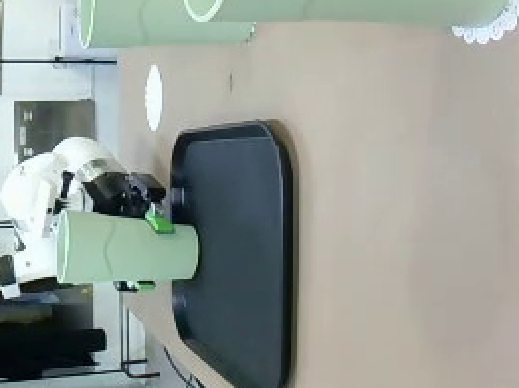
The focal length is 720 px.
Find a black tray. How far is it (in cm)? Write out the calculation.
Location: (230, 171)
Edges: (231, 125), (231, 385)
Apparent size = 385 − 125 = 260 px
Physical size ≈ 26.4 cm
Depth = focal length × physical size / apparent size = 720 × 26.4 / 260 = 73.1 cm
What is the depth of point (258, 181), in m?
0.661
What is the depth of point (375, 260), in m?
0.481
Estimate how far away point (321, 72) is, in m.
0.540
